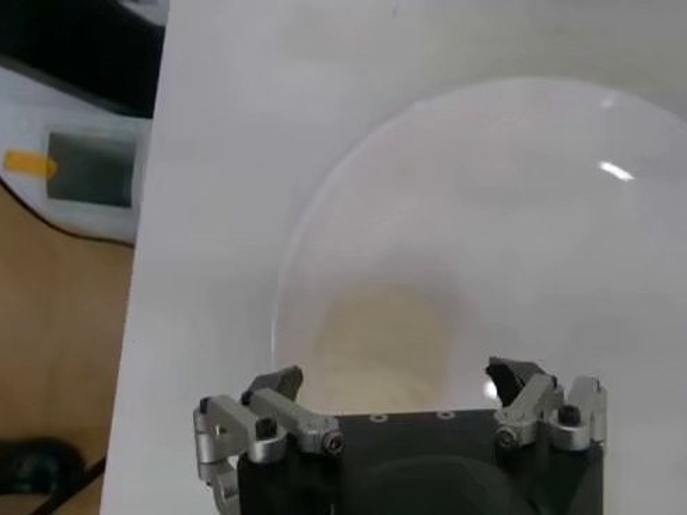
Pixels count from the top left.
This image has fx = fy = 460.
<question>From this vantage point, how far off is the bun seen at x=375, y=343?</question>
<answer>28.7 centimetres</answer>
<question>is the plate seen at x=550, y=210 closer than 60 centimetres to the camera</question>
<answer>yes</answer>
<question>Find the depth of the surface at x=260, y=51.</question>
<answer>31.1 centimetres</answer>
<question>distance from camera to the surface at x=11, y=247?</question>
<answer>105.5 centimetres</answer>
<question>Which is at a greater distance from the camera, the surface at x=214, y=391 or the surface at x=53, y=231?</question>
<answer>the surface at x=53, y=231</answer>
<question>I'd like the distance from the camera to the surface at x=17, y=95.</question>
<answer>86.5 centimetres</answer>
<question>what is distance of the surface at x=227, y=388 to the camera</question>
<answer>29.4 centimetres</answer>
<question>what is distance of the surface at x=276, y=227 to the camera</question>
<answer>30.1 centimetres</answer>
